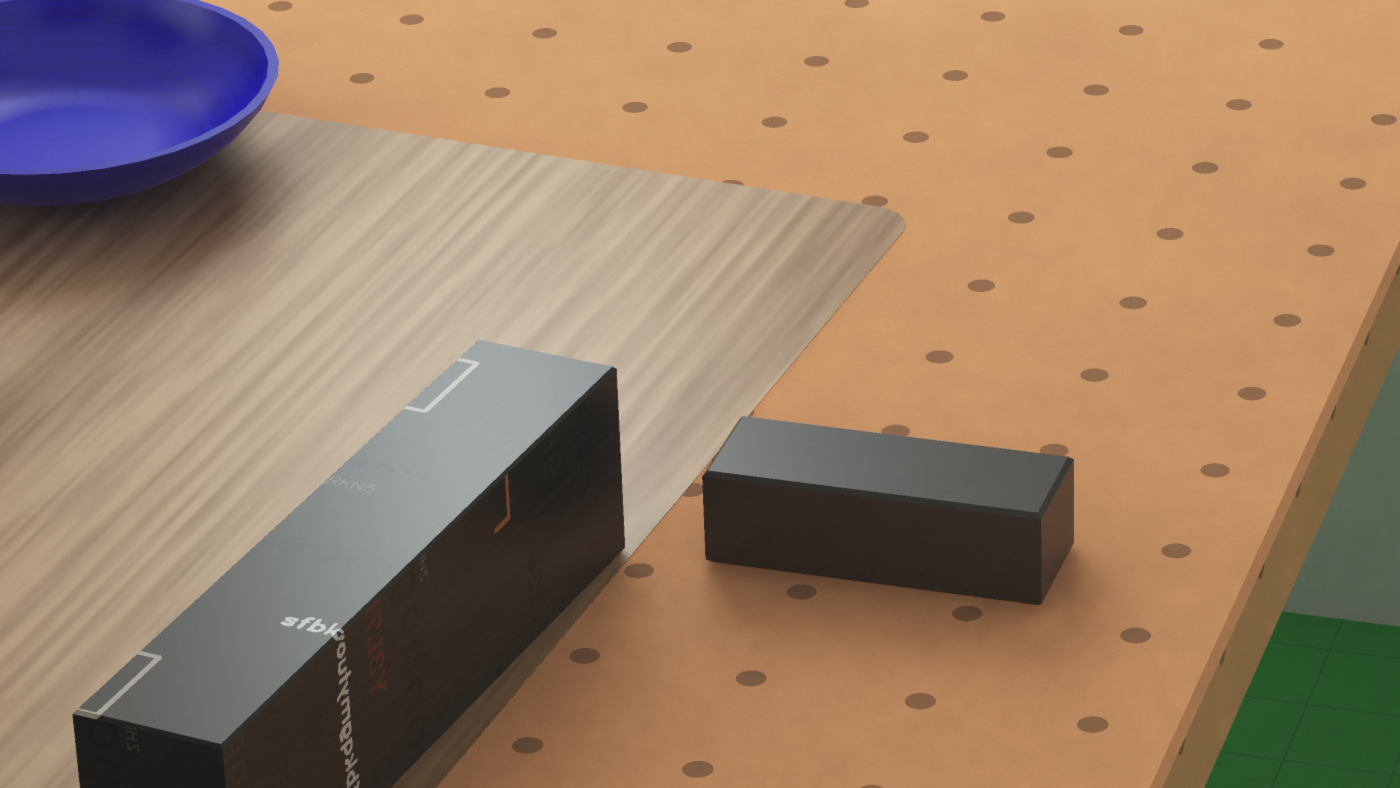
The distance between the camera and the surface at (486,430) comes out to 4.4 feet.
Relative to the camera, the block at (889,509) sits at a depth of 4.5 feet.
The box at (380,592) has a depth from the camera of 4.2 feet.
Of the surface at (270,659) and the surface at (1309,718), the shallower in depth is the surface at (270,659).
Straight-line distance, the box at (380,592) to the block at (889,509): 0.5 feet.
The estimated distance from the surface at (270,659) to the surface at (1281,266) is 1.2 feet.
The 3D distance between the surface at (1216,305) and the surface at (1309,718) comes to 4.5 feet.
